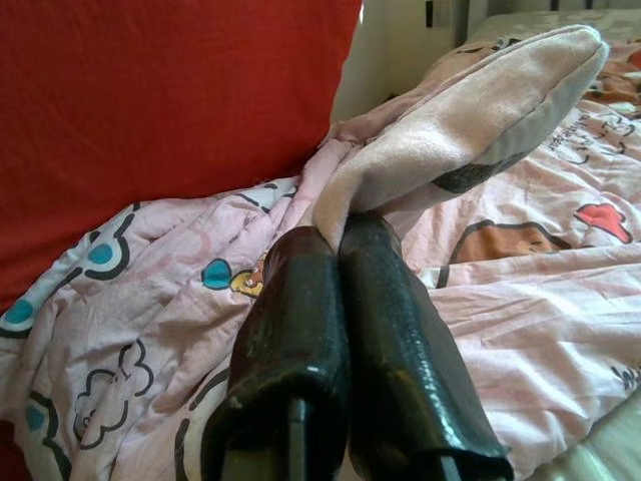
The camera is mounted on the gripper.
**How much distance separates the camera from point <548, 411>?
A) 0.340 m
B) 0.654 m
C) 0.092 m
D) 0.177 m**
A

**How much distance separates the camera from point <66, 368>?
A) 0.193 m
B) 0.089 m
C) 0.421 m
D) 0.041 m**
C

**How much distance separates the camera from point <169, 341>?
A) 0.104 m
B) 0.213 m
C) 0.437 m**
C

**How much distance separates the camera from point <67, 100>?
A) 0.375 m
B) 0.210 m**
A

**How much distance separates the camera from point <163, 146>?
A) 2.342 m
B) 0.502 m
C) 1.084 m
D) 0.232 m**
B

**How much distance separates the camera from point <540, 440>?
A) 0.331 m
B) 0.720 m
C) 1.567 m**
A

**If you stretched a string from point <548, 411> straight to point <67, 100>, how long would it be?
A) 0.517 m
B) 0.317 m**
A

